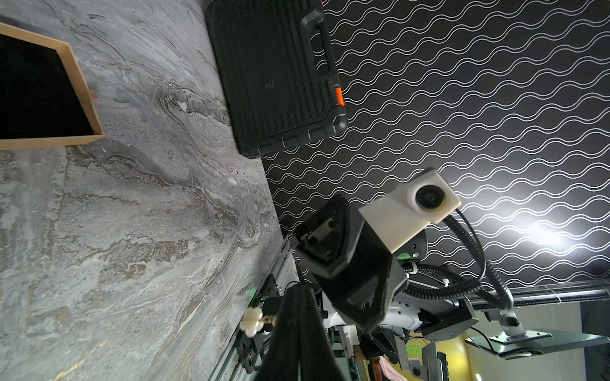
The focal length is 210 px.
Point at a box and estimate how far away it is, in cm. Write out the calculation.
Position in the image: (47, 113)
Edge pixels: (51, 38), (51, 146)
Apparent size = 146 - 38 = 108 px
Real size ~ 9.6 cm
Distance from the camera = focal length * real size / apparent size = 210 * 9.6 / 108 = 18.7 cm
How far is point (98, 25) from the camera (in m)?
0.268
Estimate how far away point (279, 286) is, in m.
0.604
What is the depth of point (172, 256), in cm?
30.3
